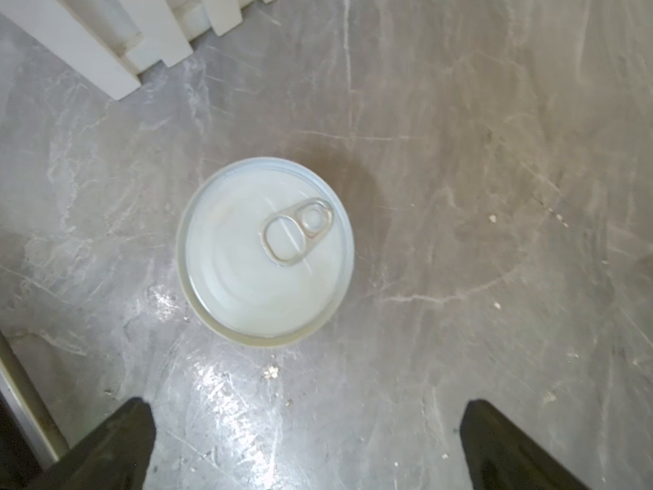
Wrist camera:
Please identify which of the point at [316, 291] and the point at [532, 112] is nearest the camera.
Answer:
point at [316, 291]
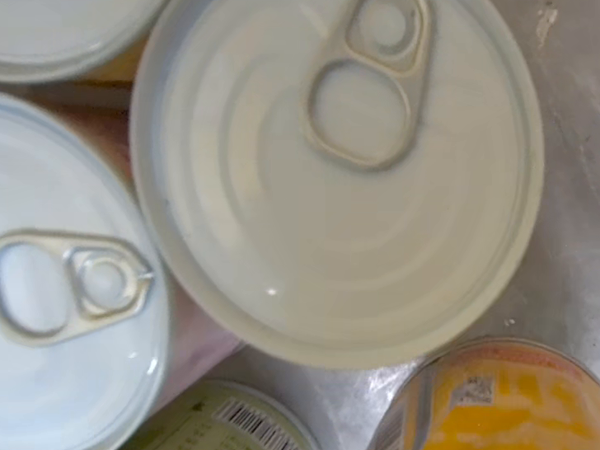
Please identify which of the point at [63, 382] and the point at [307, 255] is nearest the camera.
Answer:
point at [307, 255]
